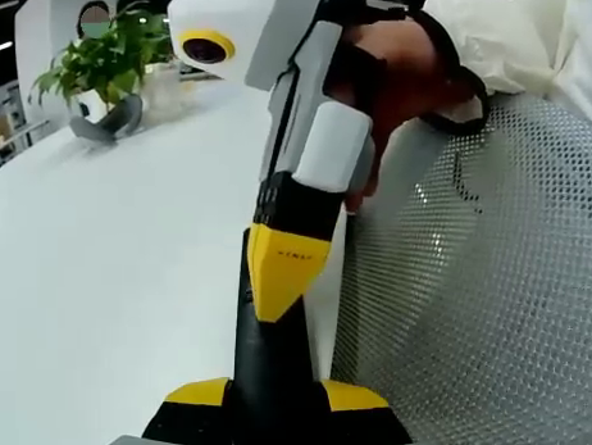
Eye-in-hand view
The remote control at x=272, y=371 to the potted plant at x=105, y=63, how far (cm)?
about 64.3 centimeters
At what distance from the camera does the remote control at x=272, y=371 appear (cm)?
about 10.4 centimeters
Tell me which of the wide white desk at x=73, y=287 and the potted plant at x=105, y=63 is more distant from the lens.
the potted plant
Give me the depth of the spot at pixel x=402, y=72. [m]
about 0.109 meters
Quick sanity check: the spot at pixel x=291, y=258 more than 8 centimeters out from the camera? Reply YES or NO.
YES
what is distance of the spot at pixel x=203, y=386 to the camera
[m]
about 0.083 meters
